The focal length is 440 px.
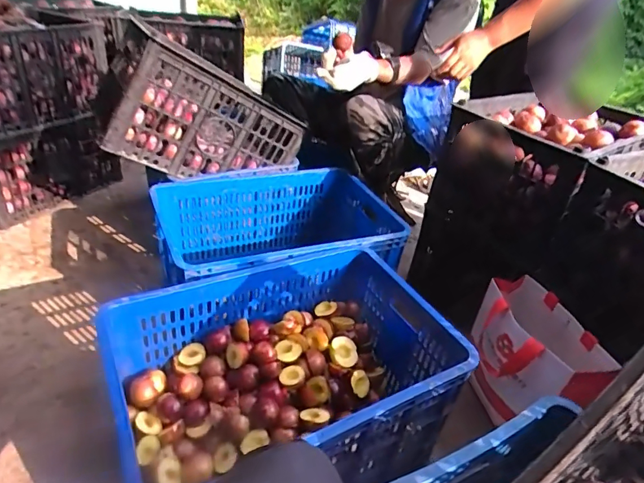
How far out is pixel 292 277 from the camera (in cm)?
88.5

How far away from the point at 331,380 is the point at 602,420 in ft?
1.673

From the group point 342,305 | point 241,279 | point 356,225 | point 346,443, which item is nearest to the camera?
point 346,443

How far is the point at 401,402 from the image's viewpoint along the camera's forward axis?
631mm

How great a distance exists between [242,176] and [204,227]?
171 millimetres

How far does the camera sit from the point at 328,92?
1509 millimetres

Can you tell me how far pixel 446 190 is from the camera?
119.3 centimetres

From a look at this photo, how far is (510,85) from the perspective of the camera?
4.936 ft

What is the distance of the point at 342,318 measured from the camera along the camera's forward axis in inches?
38.09

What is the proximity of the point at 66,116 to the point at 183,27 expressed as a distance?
46.5 cm

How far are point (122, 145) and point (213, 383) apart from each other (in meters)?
0.603

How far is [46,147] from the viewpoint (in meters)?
1.324

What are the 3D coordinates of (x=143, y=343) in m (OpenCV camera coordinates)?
(-0.323, 0.185, 0.792)

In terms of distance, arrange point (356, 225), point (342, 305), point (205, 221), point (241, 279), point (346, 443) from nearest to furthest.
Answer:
point (346, 443) → point (241, 279) → point (342, 305) → point (205, 221) → point (356, 225)

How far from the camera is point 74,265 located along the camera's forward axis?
124.9 centimetres

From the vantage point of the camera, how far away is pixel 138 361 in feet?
2.688

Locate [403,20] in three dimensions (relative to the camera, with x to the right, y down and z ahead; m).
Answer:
(0.263, -0.717, 1.417)

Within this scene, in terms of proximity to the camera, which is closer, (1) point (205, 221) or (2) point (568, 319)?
(2) point (568, 319)

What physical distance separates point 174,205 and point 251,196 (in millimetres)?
204

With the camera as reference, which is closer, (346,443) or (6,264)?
(346,443)

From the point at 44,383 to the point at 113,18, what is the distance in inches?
45.10

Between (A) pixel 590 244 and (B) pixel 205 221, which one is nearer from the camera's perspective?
(A) pixel 590 244

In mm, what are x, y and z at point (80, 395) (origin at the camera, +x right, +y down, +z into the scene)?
(-503, 321, 912)
